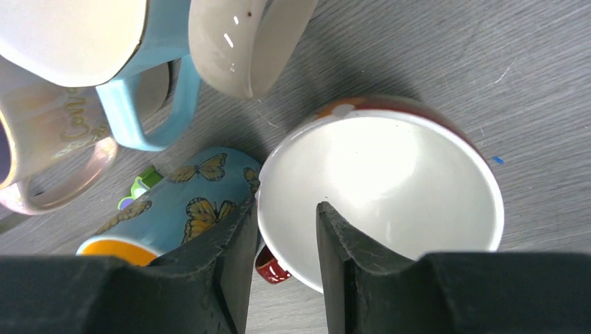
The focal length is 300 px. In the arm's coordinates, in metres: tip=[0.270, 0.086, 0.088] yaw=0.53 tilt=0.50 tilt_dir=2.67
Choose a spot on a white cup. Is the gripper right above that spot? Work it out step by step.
White cup: pixel (390, 181)
Spot straight below the gripper: (302, 176)
Error right in the picture ≈ 0.052 m
Error up in the picture ≈ -0.012 m
Picture right, in the arm's axes = (cos(yaw), sin(yaw)) = (cos(0.53), sin(0.53)) = (0.863, 0.506)
Picture up, in the arm's axes = (-sin(yaw), cos(yaw)) = (-0.506, 0.863)
Move = error right * picture right + error up * picture up = 0.052 * (0.863, 0.506) + (-0.012) * (-0.506, 0.863) = (0.051, 0.016) m
Target = tip + move = (0.270, 0.086) + (0.051, 0.016) = (0.321, 0.102) m
Length of the move = sqrt(0.051^2 + 0.016^2) = 0.053 m
Lined up (within 0.02 m)? 0.053 >= 0.02, so no
